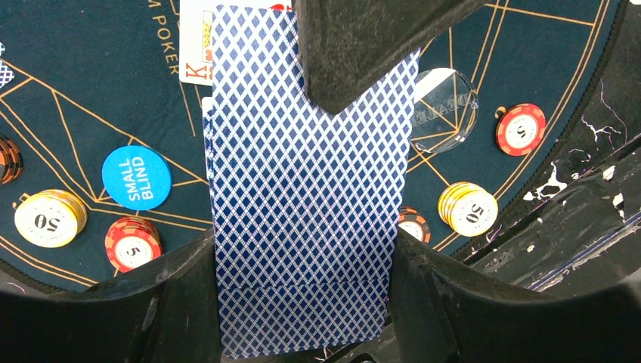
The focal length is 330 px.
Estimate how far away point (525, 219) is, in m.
0.30
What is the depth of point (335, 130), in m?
0.10
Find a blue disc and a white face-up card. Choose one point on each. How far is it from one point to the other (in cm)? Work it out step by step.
Blue disc: pixel (137, 172), depth ≈ 24.0 cm
White face-up card: pixel (201, 35), depth ≈ 22.0 cm
Offset across the image ≈ 10.6 cm
Depth offset = 24.0 − 22.0 = 2.0 cm
Distance = √(offset across the image² + depth offset²) = √(10.6² + 2.0²) = 10.8 cm
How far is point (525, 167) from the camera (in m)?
0.28
